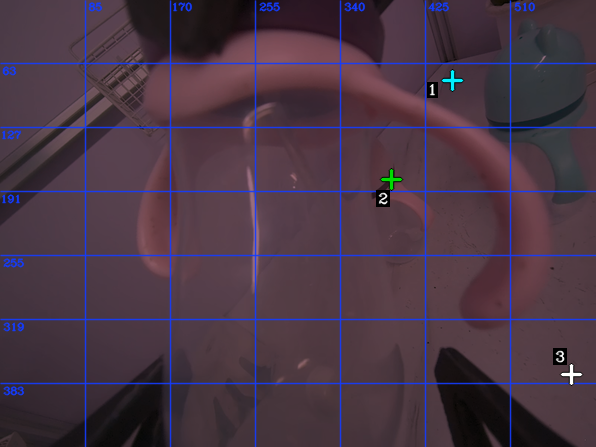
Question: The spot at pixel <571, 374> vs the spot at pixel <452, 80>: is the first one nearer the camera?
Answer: yes

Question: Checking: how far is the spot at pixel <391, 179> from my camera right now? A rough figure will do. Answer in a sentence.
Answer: The camera sees the spot at pixel <391, 179> at a depth of 0.27 m.

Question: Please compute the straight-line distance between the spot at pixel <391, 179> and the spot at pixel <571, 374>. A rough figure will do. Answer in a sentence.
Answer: As the crow flies, the spot at pixel <391, 179> to the spot at pixel <571, 374> is 0.22 m.

